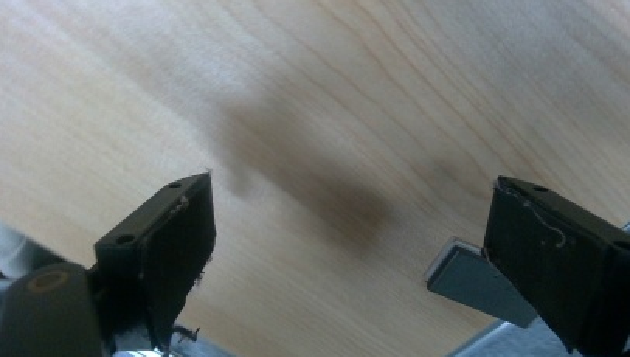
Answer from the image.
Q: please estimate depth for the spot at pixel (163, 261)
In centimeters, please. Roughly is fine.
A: 7 cm.
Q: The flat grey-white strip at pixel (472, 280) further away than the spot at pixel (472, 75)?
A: Yes.
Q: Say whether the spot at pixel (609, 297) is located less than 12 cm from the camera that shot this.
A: Yes.
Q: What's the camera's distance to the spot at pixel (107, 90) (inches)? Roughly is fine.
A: 4 in.
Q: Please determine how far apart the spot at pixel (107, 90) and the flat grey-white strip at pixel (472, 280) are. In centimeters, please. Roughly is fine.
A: 14 cm.
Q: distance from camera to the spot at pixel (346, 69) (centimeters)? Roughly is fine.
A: 10 cm.
